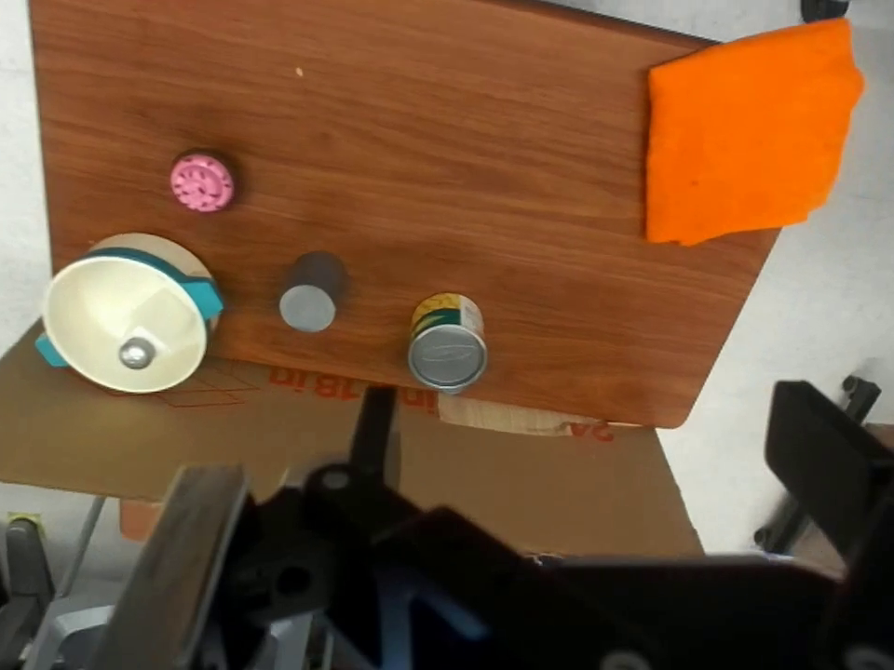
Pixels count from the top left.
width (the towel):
15.5 cm
